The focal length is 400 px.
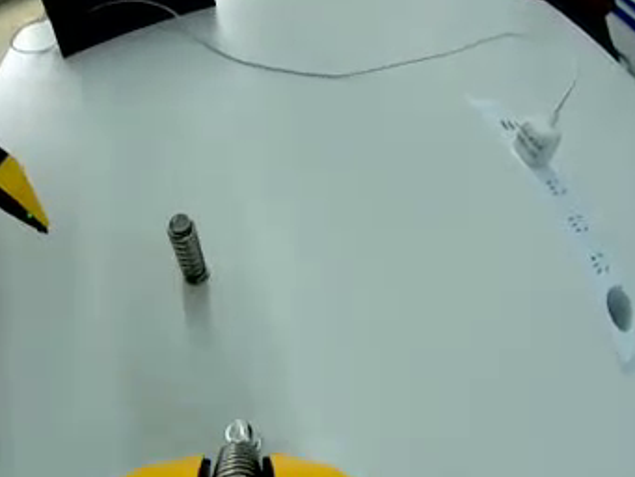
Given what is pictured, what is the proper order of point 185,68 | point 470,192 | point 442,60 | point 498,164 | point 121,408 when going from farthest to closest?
point 442,60
point 185,68
point 498,164
point 470,192
point 121,408

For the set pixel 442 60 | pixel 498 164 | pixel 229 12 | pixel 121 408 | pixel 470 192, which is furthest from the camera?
pixel 229 12

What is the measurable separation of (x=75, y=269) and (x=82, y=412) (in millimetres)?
102

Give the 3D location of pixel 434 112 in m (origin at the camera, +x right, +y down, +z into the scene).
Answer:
(0.120, -0.124, 0.365)

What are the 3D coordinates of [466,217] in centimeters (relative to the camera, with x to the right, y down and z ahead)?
(11.8, -1.8, 29.3)

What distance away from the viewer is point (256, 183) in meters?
0.289

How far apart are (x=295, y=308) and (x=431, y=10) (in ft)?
1.778

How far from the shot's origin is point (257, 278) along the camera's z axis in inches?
9.66

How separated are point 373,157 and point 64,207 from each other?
253mm

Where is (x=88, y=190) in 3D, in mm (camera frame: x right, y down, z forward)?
(-180, -42, 273)

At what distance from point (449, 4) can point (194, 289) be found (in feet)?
2.066

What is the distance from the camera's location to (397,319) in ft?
0.786

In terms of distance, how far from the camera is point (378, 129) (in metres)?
0.339

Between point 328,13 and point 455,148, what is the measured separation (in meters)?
0.282

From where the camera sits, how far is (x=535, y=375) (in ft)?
0.746

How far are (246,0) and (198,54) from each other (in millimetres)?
174

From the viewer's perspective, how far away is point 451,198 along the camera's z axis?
11.91 inches

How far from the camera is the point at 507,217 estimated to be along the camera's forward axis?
30.0 centimetres

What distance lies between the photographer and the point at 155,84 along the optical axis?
358mm

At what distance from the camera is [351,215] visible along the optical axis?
11.06 inches

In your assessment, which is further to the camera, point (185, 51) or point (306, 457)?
point (185, 51)

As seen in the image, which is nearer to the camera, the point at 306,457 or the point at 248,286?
the point at 306,457
